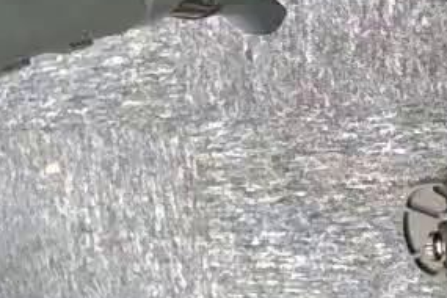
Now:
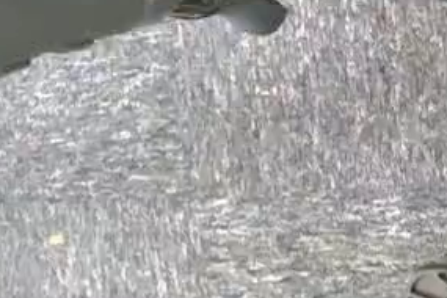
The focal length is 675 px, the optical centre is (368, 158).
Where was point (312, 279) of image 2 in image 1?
[309, 199]
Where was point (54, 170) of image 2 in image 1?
[47, 98]
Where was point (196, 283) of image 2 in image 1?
[193, 206]
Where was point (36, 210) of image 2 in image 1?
[32, 140]
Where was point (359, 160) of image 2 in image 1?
[354, 77]
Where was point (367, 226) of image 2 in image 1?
[362, 144]
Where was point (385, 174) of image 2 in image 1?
[379, 91]
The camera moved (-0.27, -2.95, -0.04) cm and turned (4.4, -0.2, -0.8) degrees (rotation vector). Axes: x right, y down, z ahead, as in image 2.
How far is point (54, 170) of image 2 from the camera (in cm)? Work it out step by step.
Same point in image 1: (47, 98)
Lens distortion: small
Without the rotation = (47, 98) rotated by (-4.4, 0.2, 0.8) degrees = (52, 146)
Shift in y = 146 − 170 = -24 px
Pixels from centre = 146 − 158 = -12 px
Depth = (focal length × move down − pixels from centre × move ahead) ÷ shift = (675 × (-2.95) − (-12) × (-0.04)) ÷ (-24) = (-1991.25 − 0.48) ÷ (-24) = -1991.73 ÷ (-24) = 83.0 cm
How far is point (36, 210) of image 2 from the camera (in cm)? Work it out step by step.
Same point in image 1: (32, 140)
Lens distortion: small
Without the rotation = (32, 140) rotated by (-4.4, 0.2, 0.8) degrees = (35, 187)
Shift in y = 187 − 210 = -23 px
Pixels from centre = 187 − 158 = 29 px
Depth = (focal length × move down − pixels from centre × move ahead) ÷ shift = (675 × (-2.95) − 29 × (-0.04)) ÷ (-23) = (-1991.25 − (-1.16)) ÷ (-23) = -1990.09 ÷ (-23) = 86.5 cm
